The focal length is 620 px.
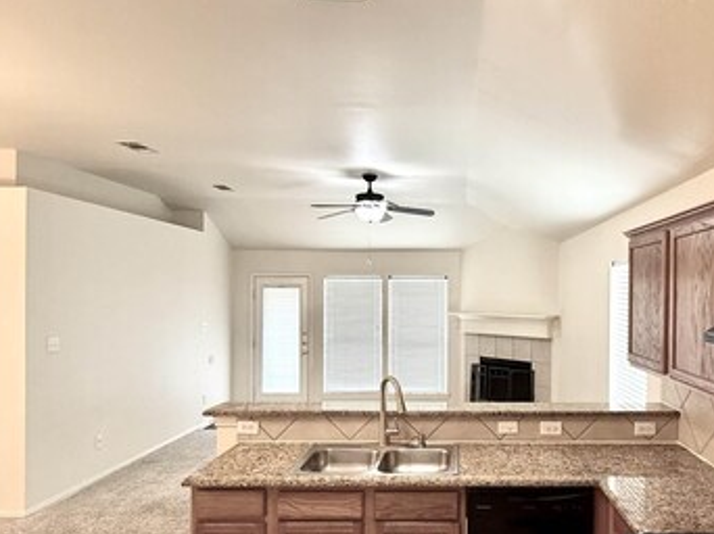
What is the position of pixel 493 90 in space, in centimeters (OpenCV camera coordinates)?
(66, -83, 292)

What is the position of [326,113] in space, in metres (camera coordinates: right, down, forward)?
(-0.14, -0.86, 3.63)

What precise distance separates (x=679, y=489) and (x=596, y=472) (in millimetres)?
392

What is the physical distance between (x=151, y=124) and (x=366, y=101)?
149 centimetres

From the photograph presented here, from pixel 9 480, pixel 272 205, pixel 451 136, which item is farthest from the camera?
pixel 272 205

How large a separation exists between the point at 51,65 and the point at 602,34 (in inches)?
98.4

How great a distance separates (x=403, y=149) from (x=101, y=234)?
2.93 metres

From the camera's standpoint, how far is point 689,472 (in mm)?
2701

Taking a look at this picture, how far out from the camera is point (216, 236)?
335 inches

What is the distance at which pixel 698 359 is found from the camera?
228 cm

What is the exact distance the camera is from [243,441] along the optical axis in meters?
3.57

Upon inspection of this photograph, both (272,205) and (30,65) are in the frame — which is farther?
(272,205)

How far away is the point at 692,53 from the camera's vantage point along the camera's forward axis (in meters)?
1.81

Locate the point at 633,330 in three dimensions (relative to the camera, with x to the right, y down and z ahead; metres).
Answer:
(1.53, 0.35, 3.20)

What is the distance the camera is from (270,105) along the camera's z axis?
3.55 meters

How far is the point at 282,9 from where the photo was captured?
2327mm

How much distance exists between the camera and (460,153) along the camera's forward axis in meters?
4.44

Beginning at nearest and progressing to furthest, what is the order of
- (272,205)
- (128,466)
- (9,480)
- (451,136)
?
(451,136)
(9,480)
(128,466)
(272,205)

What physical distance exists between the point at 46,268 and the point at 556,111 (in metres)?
4.07

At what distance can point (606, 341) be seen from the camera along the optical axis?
5012mm

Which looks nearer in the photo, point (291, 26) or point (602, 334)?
point (291, 26)

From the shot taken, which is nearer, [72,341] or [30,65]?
[30,65]

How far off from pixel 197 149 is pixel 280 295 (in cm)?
459
